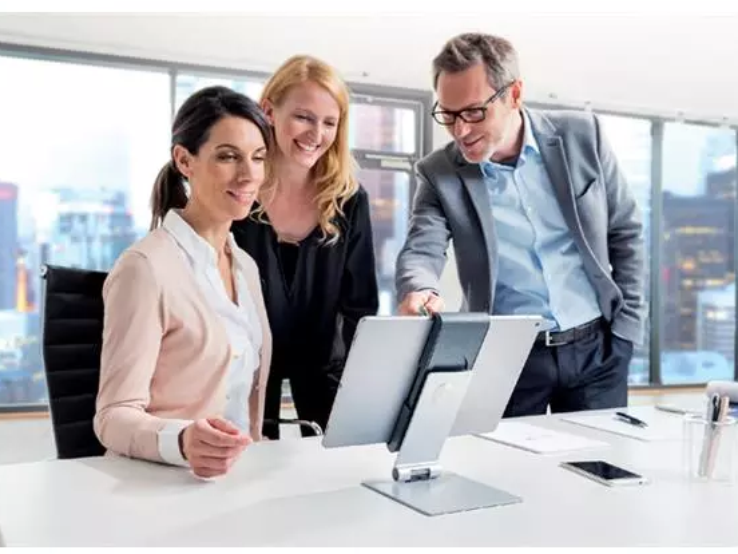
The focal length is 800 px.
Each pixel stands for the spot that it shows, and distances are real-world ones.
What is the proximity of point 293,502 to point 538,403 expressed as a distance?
99 centimetres

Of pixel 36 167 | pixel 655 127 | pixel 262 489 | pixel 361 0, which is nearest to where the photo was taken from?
pixel 262 489

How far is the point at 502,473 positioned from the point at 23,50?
3.55 meters

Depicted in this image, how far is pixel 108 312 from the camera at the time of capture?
1.33m

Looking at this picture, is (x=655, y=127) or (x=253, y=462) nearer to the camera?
(x=253, y=462)

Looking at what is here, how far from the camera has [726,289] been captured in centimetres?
615

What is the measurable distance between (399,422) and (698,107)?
5.20 m

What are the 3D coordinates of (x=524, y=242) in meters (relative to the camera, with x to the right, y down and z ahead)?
(0.37, -0.08, 1.91)

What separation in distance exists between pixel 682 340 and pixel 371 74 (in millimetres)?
3096

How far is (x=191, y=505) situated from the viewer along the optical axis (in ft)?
3.22

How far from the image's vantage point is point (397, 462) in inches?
42.9

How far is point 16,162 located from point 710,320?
5.15m

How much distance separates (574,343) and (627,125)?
13.7ft

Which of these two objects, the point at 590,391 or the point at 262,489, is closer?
the point at 262,489

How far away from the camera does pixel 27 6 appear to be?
189 centimetres

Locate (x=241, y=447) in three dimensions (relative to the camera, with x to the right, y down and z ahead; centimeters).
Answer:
(-16, 21, 101)

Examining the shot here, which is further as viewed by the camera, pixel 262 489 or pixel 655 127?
pixel 655 127

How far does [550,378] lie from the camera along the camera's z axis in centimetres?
184

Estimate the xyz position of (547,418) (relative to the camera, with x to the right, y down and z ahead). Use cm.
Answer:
(36, 28, 162)

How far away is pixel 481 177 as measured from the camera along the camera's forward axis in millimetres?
1934

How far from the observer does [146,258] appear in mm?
1377

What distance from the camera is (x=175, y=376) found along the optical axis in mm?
1387

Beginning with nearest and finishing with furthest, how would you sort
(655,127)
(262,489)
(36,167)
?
(262,489) < (36,167) < (655,127)
